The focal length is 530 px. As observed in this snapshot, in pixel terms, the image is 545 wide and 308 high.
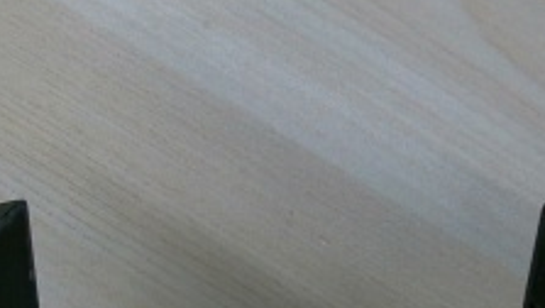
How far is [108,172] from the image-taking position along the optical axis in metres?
0.137

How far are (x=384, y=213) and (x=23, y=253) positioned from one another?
93 millimetres

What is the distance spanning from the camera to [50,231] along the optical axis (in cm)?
13.2

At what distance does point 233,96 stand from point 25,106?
56mm

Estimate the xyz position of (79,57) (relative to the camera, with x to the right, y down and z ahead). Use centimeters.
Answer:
(-5.3, -2.7, 14.5)

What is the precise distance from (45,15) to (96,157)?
4.4cm

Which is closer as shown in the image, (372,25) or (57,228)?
(57,228)

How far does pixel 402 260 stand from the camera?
0.137m

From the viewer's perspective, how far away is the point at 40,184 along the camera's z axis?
5.32 inches

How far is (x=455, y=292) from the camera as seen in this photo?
0.445ft

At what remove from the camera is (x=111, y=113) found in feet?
0.464

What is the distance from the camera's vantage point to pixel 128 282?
0.130 m

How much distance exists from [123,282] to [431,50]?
104 millimetres

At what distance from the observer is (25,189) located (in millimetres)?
135

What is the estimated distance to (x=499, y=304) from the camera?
136 mm

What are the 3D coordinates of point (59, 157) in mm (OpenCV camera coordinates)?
(-56, 1, 137)

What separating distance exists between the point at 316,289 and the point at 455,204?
0.043 meters

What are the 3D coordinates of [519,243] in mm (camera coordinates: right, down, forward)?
(63, 23, 140)

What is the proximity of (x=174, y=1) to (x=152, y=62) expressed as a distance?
0.019m
